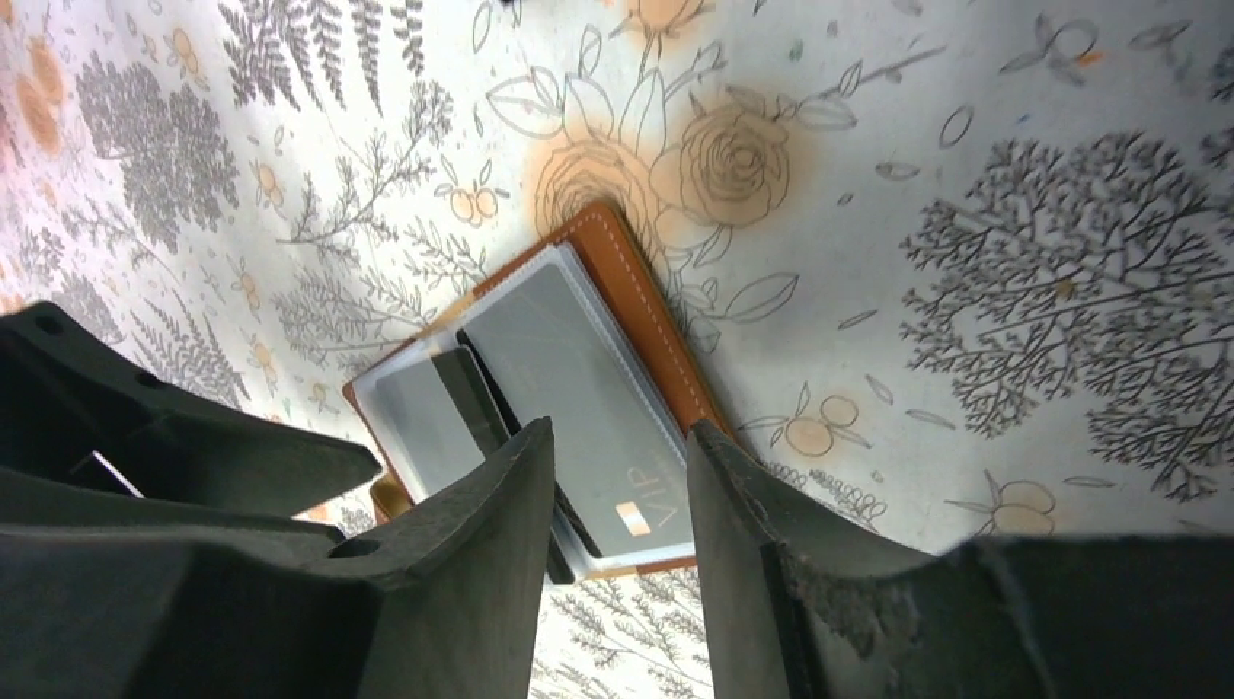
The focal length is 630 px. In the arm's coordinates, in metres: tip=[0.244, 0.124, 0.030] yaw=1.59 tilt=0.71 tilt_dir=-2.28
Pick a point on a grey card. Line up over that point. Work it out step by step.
Grey card: at (555, 367)
Spot straight below the gripper: (661, 400)
Gap right in the picture ≈ -0.035 m
Gap up in the picture ≈ 0.001 m
Picture right, in the arm's axes = (cos(yaw), sin(yaw)) = (cos(1.59), sin(1.59)) = (-0.019, 1.000)
Picture up, in the arm's axes = (-sin(yaw), cos(yaw)) = (-1.000, -0.019)
Move = gap right × picture right + gap up × picture up = -0.035 × (-0.019, 1.000) + 0.001 × (-1.000, -0.019) = (0.000, -0.035) m
Target = tip + move = (0.244, 0.124) + (0.000, -0.035) = (0.244, 0.089) m
Distance to move = √(0.000² + (-0.035)²) = 0.035 m
Already lined up (within 0.02 m)? 0.035 ≥ 0.02, so no
